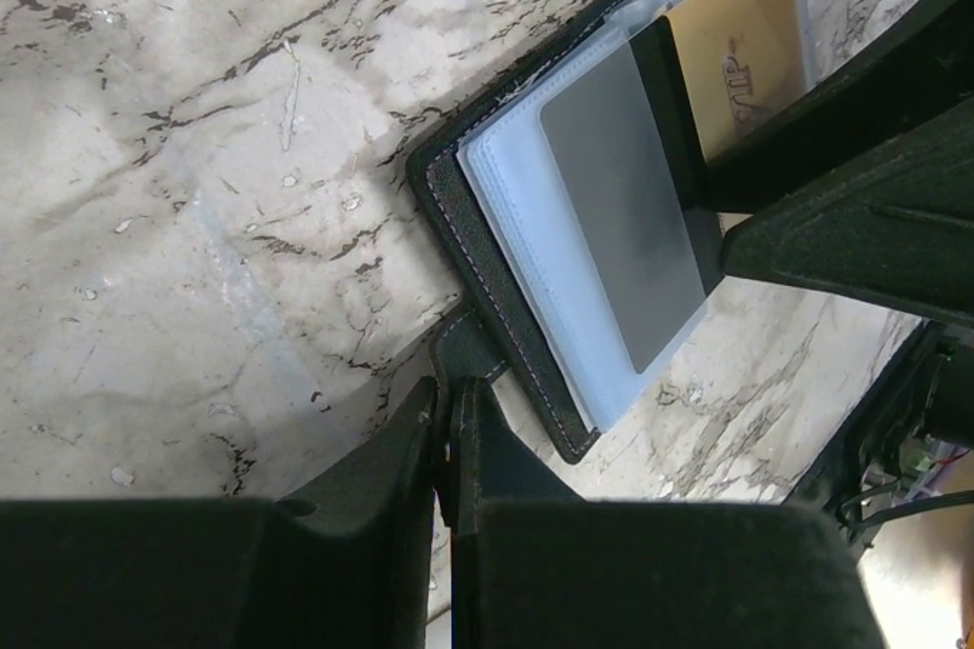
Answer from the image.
how much distance between gripper fingers and the black card holder at (437, 180)
I need it in millimeters.

50

